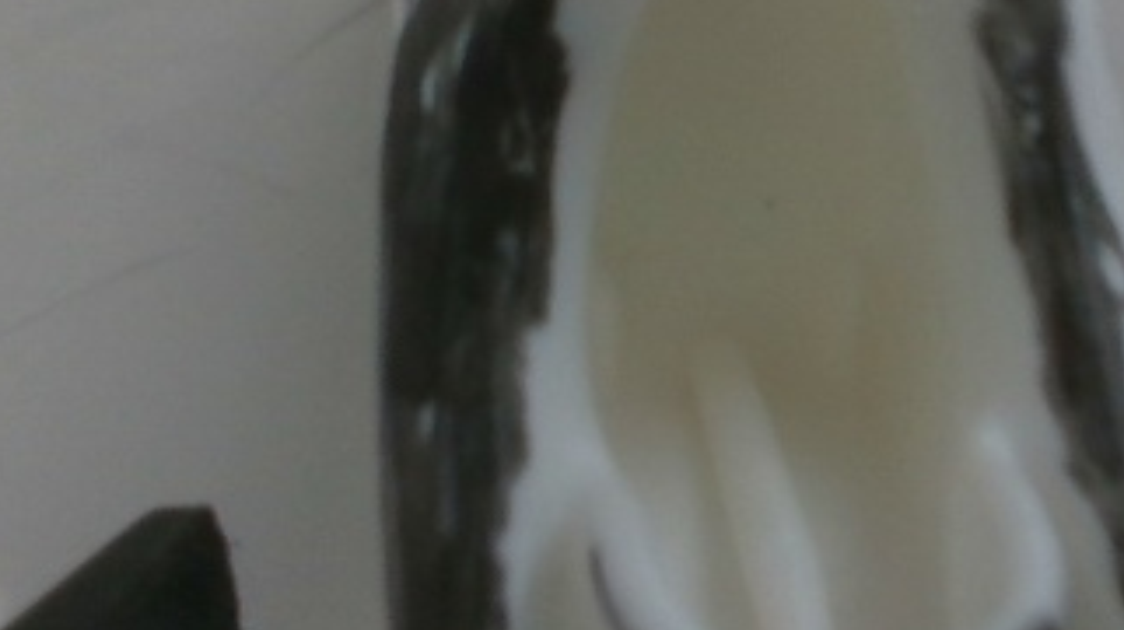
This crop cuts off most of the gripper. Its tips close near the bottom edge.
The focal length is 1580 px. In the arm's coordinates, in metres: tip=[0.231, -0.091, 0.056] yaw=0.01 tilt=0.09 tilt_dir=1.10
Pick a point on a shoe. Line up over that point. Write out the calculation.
Shoe: pixel (772, 250)
Going straight down, the gripper lands at: (734, 627)
Error right in the image ≈ 0.005 m
Error up in the image ≈ 0.024 m
Image right, in the arm's axes = (cos(yaw), sin(yaw)) = (cos(0.01), sin(0.01)) = (1.000, 0.010)
Image up, in the arm's axes = (-sin(yaw), cos(yaw)) = (-0.010, 1.000)
Move = error right · image right + error up · image up = 0.005 · (1.000, 0.010) + 0.024 · (-0.010, 1.000) = (0.005, 0.024) m
Target = tip + move = (0.231, -0.091) + (0.005, 0.024) = (0.236, -0.067) m
Distance to move = √(0.005² + 0.024²) = 0.025 m
Lined up before the move (within 0.02 m)? 0.025 ≥ 0.02, so no
